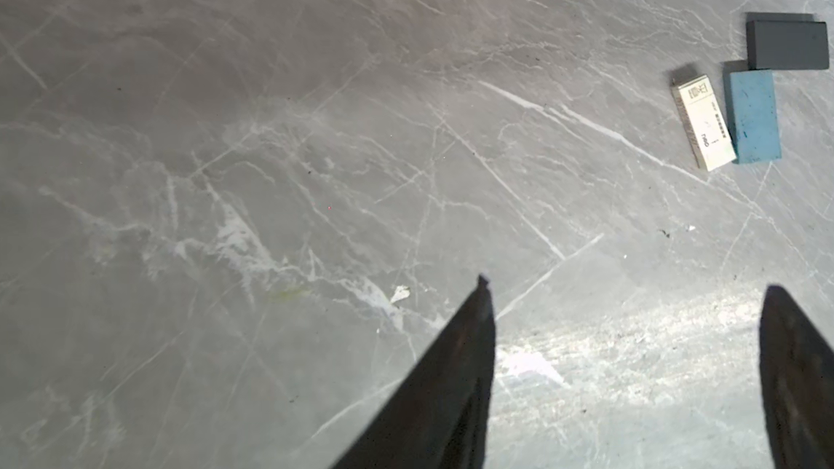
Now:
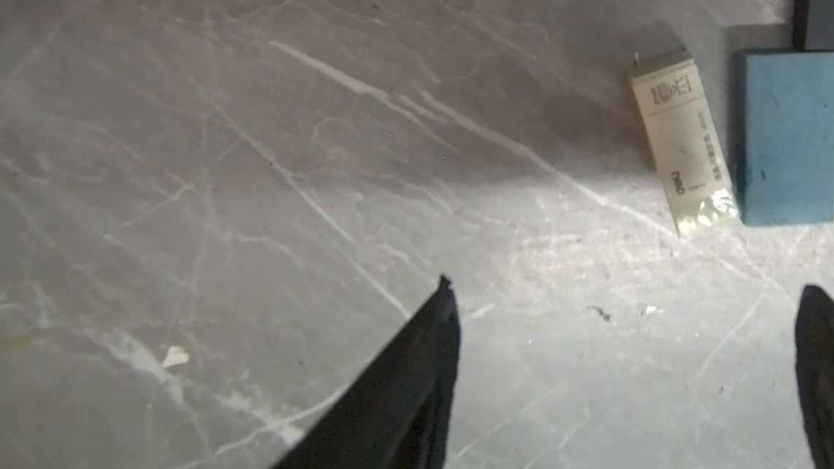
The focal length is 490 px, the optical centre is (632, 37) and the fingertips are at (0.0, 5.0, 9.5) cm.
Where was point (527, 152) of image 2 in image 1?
[619, 136]
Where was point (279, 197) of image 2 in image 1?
[477, 175]
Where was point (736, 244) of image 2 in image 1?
[733, 183]
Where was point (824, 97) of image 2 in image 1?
[768, 93]
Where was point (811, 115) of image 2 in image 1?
[763, 102]
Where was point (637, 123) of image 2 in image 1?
[677, 113]
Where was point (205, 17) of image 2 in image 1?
[441, 68]
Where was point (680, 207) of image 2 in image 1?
[705, 158]
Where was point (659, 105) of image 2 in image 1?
[692, 99]
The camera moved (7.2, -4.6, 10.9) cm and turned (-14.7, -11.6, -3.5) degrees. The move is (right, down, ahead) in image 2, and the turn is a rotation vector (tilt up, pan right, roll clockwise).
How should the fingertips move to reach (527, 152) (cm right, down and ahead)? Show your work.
Match in image 1: (619, 136)
Lens distortion: small
With the camera's turn undone = (619, 136) rotated by (14.7, 11.6, 3.5) degrees = (717, 11)
Disparity in x = 717 − 527 = 190 px
Pixels from centre = 717 − 632 = 85 px
Depth = (focal length × move right − pixels from centre × move ahead) / disparity = (490 × 7.2 − 85 × 10.9) / 190 = (3528 − 926.5) / 190 = 2601.5 / 190 = 13.7 cm
Right of the camera ≈ -2.9 cm
Down from the camera ≈ 3.0 cm
From the fingertips = (right, down, depth) − fingertips = (-2.9, 3.0, 13.7) − (0.0, 5.0, 9.5) = (-2.9, -2.0, 4.2) cm
Is that point where the fingertips would close? no
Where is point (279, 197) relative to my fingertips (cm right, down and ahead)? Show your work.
Match in image 1: (477, 175)
Lens distortion: small
With the camera's turn undone = (477, 175) rotated by (14.7, 11.6, 3.5) degrees = (581, 37)
Disparity in x = 581 − 279 = 302 px
Pixels from centre = 581 − 632 = -51 px
Depth = (focal length × move right − pixels from centre × move ahead) / disparity = (490 × 7.2 − (-51) × 10.9) / 302 = (3528 − (-555.9)) / 302 = 4083.9 / 302 = 13.5 cm
Right of the camera ≈ -9.7 cm
Down from the camera ≈ 4.1 cm
From the fingertips = (right, down, depth) − fingertips = (-9.7, 4.1, 13.5) − (0.0, 5.0, 9.5) = (-9.7, -0.9, 4.0) cm
Is that point where the fingertips would close? no
